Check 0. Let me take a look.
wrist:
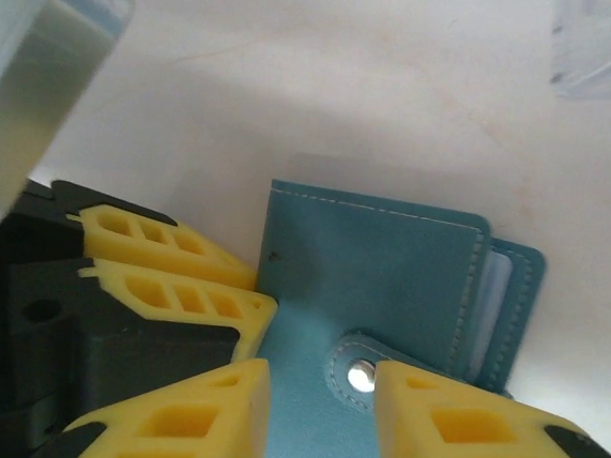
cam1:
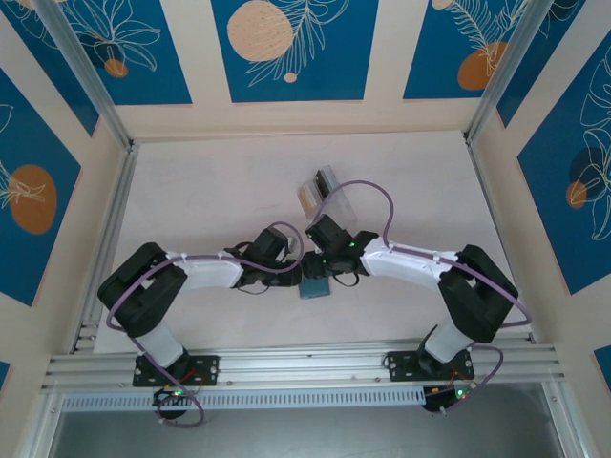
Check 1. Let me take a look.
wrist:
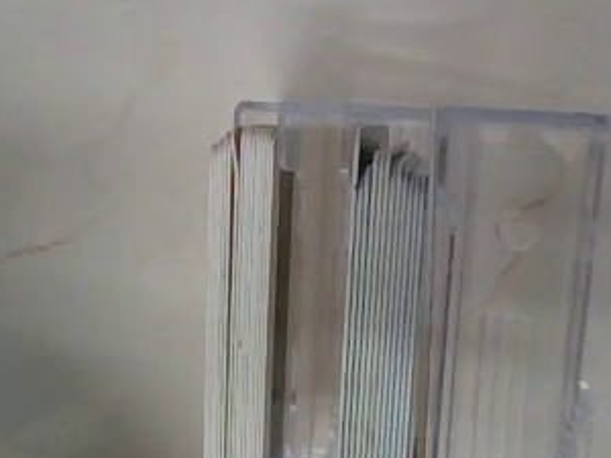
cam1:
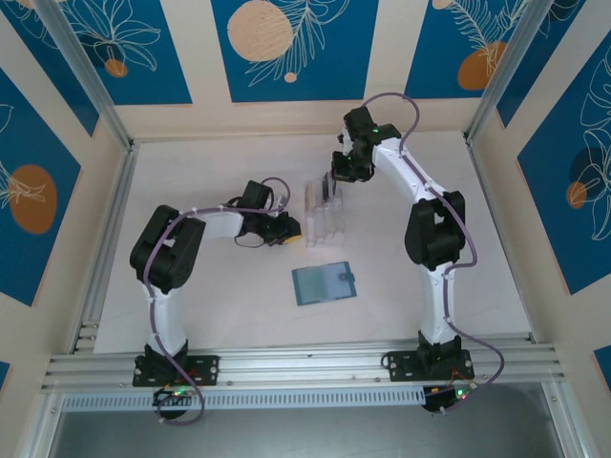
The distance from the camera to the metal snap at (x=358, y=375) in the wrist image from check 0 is 12.5 centimetres.
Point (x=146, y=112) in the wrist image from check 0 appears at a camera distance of 16.4 centimetres.
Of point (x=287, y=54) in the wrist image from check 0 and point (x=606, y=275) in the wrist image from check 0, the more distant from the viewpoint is point (x=287, y=54) in the wrist image from check 0.
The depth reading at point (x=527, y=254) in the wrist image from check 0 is 12.1 centimetres.
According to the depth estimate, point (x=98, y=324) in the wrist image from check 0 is 8.4 centimetres from the camera.
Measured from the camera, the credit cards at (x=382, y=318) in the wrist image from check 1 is 11.9 centimetres away.
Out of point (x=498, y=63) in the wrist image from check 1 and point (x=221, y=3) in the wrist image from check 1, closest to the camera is point (x=498, y=63) in the wrist image from check 1.
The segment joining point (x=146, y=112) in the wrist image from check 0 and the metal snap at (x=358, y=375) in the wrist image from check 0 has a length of 12.5 centimetres.
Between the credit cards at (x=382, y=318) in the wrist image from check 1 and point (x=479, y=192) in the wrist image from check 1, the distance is 9.4 centimetres.
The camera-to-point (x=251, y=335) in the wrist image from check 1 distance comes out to 17.7 centimetres.
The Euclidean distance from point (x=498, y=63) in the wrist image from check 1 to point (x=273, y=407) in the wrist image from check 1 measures 10.0 centimetres.
